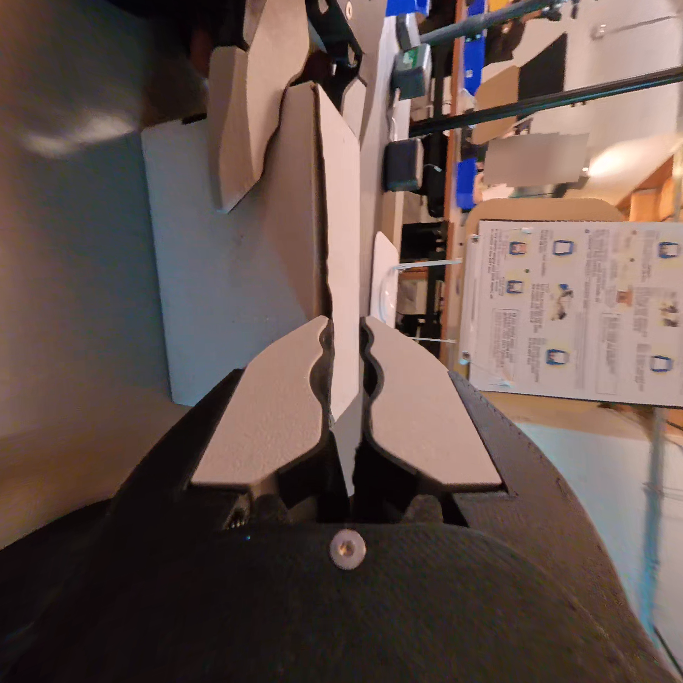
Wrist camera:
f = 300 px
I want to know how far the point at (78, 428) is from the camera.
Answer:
14.9 centimeters
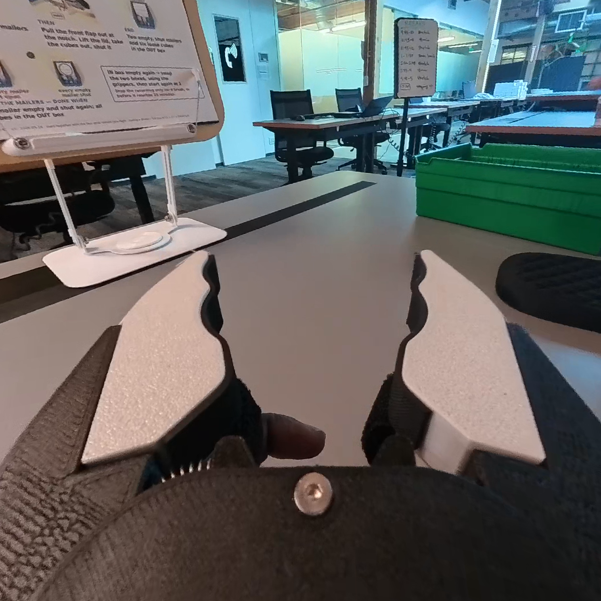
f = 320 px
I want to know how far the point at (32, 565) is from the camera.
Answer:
5.1 centimeters
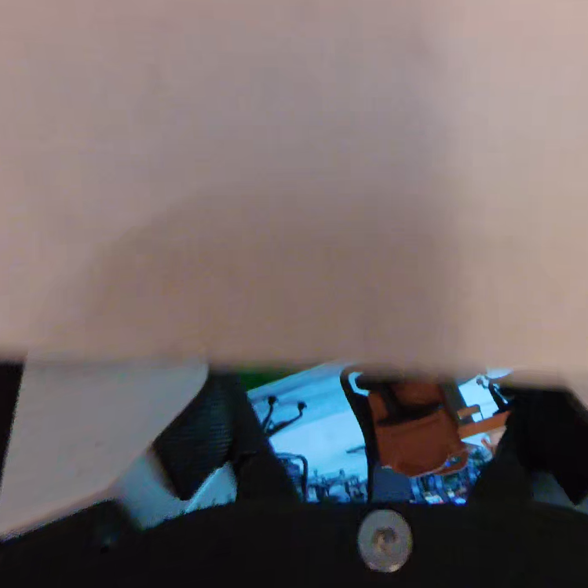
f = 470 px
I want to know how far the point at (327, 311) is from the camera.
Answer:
4.1 centimeters
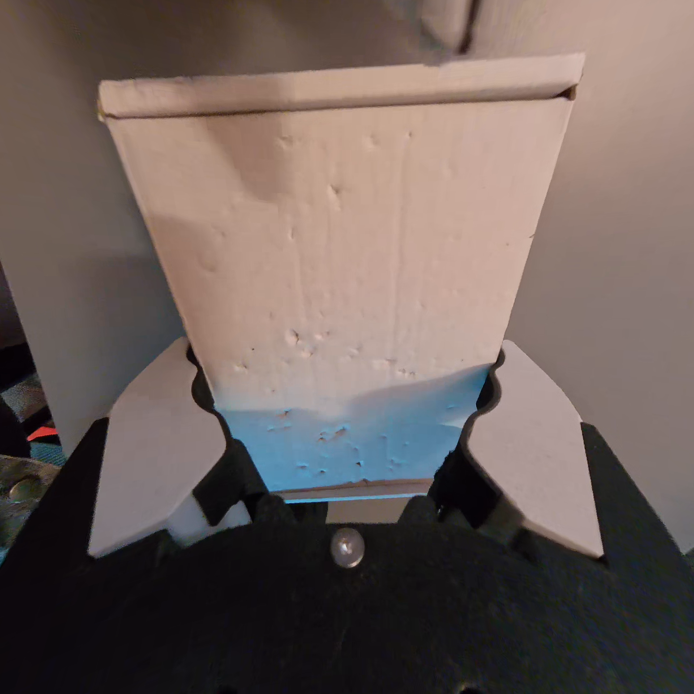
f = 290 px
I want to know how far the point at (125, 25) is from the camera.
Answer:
10.8 centimeters
